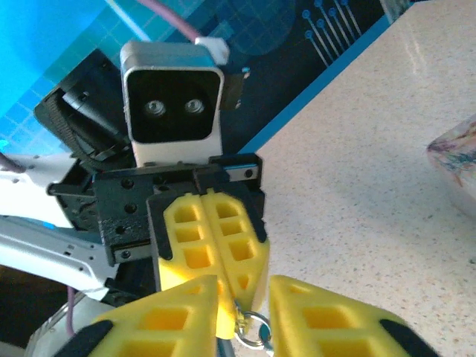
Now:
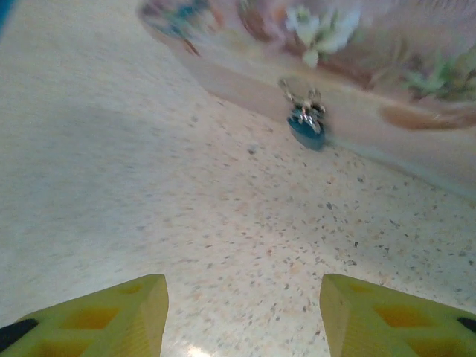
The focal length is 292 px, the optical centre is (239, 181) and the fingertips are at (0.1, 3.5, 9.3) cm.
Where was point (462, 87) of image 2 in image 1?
out of view
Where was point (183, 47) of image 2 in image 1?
[451, 176]
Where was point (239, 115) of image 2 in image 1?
[471, 230]
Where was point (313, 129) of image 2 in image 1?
out of view
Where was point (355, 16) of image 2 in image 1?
out of view
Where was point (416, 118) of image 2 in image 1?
out of view
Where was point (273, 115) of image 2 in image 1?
out of view
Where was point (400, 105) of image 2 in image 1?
out of view
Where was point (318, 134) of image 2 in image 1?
out of view
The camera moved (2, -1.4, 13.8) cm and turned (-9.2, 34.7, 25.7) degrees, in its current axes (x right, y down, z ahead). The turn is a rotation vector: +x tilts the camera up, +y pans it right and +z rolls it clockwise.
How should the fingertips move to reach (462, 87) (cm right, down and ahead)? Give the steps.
In image 1: out of view, so can't triangulate
Estimated depth ~ 10.7 cm
Right of the camera = (x - centre x) * depth / focal length = (462 - 239) * 10.7 / 292 = 8.2 cm
Down from the camera = (y - centre y) * depth / focal length = (87 - 181) * 10.7 / 292 = -3.4 cm
Offset = (right, down, depth) - fingertips = (8.2, -3.4, 10.7) - (0.1, 3.5, 9.3) = (8.1, -6.9, 1.4) cm
Between the fingers? no
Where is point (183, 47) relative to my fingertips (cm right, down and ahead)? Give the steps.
In image 1: (451, 176)
Lens distortion: small
With the camera's turn undone = (451, 176) rotated by (9.2, -34.7, -25.7) degrees = (225, 92)
Disparity in y = 92 - 47 = 45 px
Pixels from centre = 92 - 181 = -89 px
Depth = (focal length * move down - pixels from centre * move ahead) / disparity = (292 * (-1.4) - (-89) * 13.8) / 45 = (-408.8 - (-1228.2)) / 45 = 819.4 / 45 = 18.2 cm
Right of the camera = (x - centre x) * depth / focal length = (183 - 239) * 18.2 / 292 = -3.5 cm
Down from the camera = (y - centre y) * depth / focal length = (47 - 181) * 18.2 / 292 = -8.4 cm
Offset = (right, down, depth) - fingertips = (-3.5, -8.4, 18.2) - (0.1, 3.5, 9.3) = (-3.6, -11.9, 8.9) cm
Between the fingers? no
